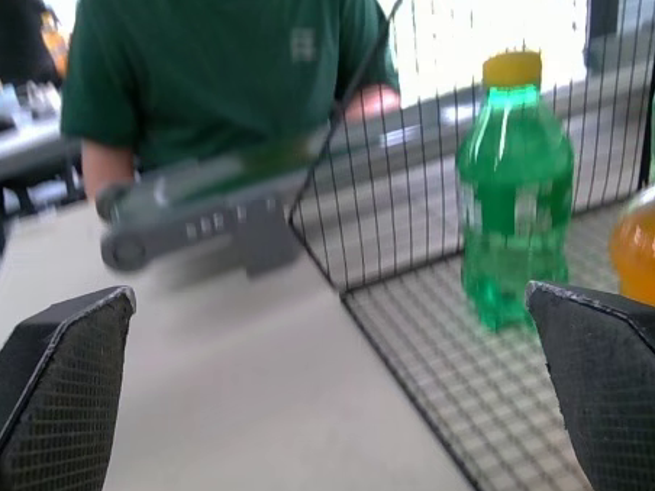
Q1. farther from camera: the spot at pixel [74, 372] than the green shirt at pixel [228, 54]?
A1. no

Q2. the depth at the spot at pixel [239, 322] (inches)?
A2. 16.0 in

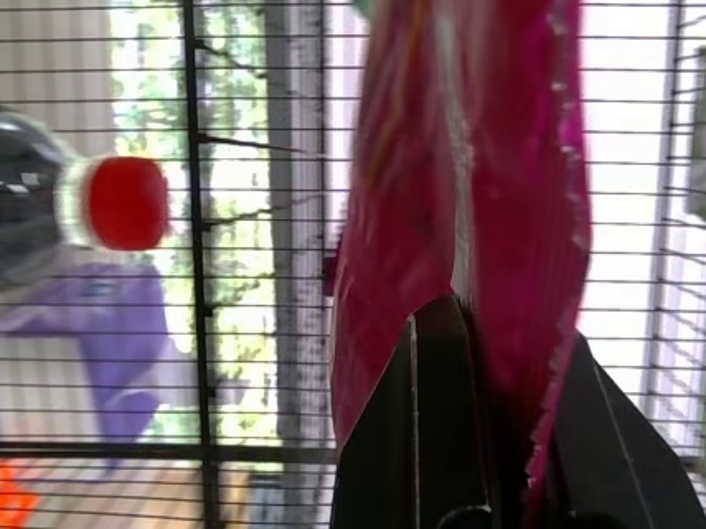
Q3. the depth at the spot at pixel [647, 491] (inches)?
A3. 2.5 in

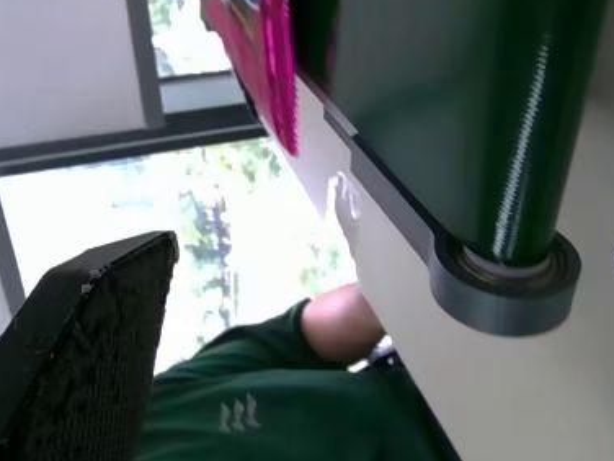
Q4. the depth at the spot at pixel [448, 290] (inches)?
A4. 6.3 in

